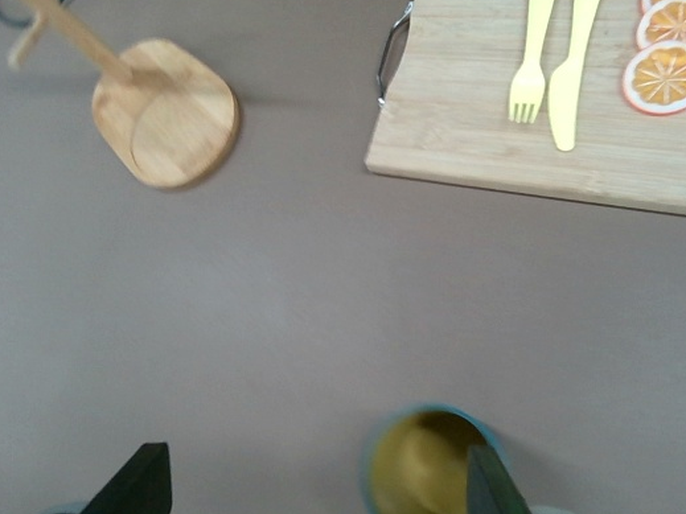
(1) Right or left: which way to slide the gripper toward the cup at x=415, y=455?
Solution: Right.
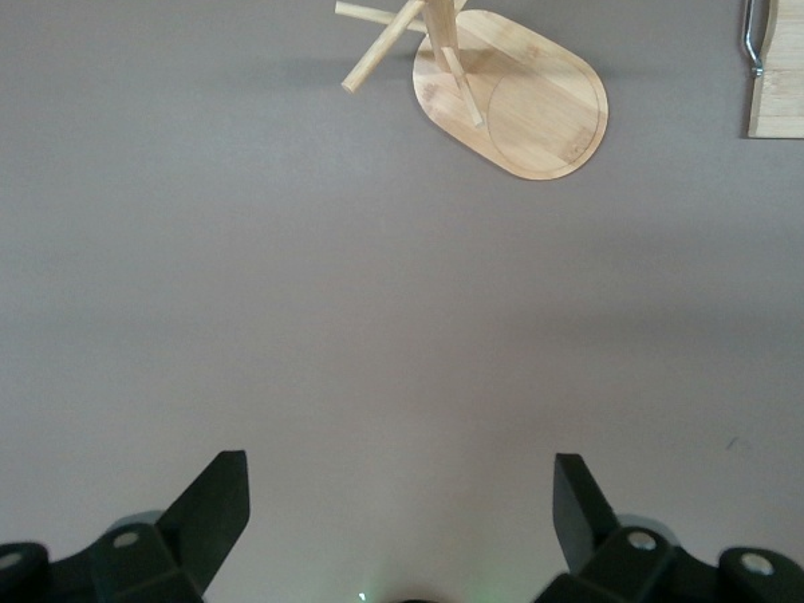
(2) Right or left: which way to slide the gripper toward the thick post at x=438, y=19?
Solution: Right.
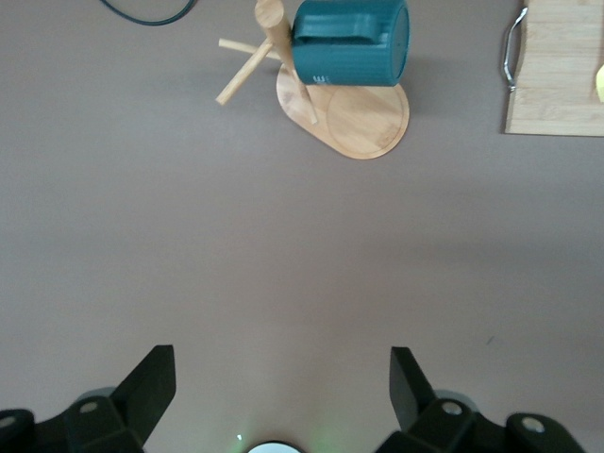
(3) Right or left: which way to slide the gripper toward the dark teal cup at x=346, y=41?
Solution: Right.
